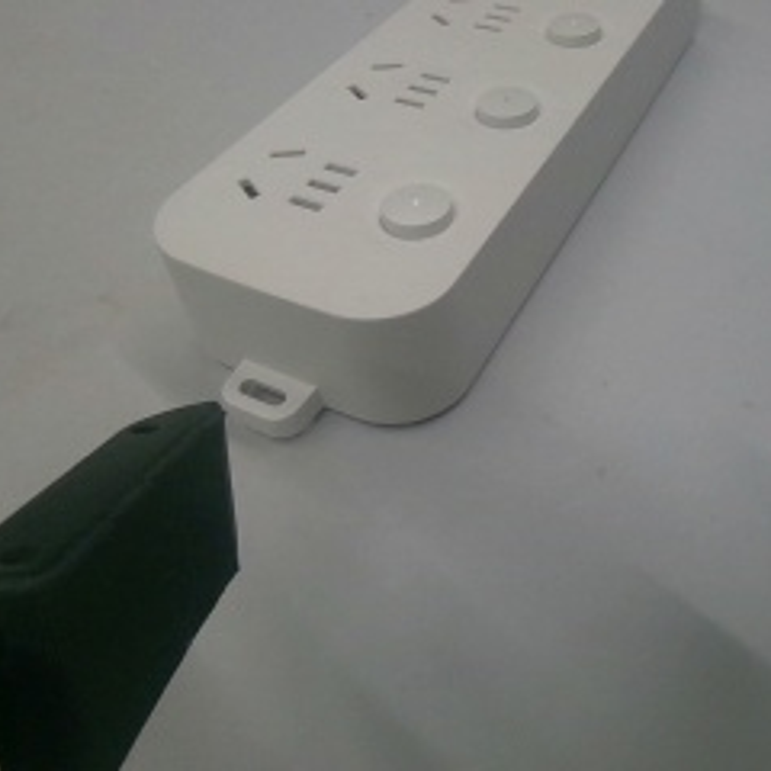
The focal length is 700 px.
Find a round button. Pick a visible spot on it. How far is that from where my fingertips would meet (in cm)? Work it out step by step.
Where the fingertips would meet: at (520, 425), depth: about 11.2 cm
Round button: at (416, 207), depth: about 13.6 cm
Forward = object depth - fingertip depth = 13.6 - 11.2 = 2.4 cm
Right of the fingertips: about -1.8 cm
Down from the fingertips: about -4.1 cm
Total distance = sqrt(forward^2 + right^2 + down^2) = sqrt(2.4^2 + (-1.8)^2 + (-4.1)^2) = 5.1 cm
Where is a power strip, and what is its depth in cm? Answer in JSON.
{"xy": [364, 232], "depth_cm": 13.5}
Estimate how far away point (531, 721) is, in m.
0.109
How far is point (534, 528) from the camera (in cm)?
13.0
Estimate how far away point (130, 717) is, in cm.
6.8
